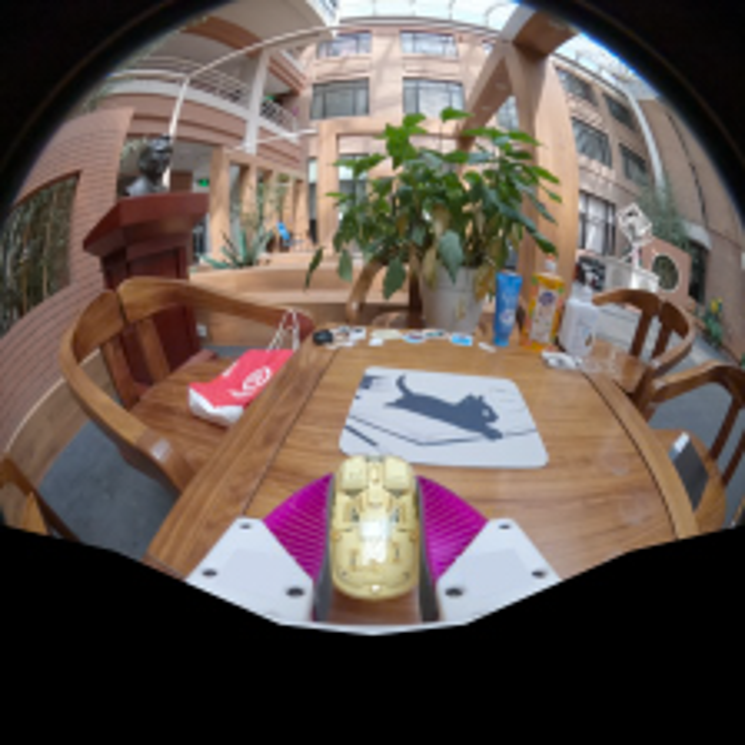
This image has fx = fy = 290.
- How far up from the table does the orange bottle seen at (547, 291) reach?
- About 6.5 inches
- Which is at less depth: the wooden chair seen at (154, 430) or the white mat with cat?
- The white mat with cat
